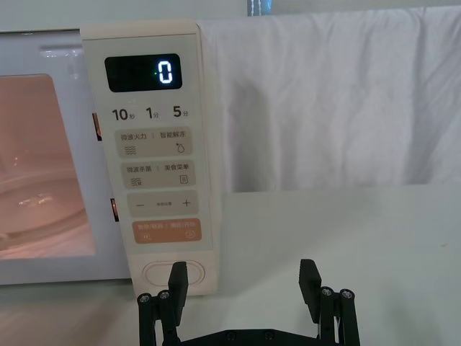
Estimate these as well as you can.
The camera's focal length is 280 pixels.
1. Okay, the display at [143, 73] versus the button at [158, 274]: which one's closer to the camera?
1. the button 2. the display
2
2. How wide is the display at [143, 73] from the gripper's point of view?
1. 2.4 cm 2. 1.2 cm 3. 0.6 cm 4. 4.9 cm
1
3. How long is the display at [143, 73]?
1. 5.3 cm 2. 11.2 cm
1
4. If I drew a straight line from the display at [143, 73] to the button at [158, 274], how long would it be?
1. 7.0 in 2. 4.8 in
1
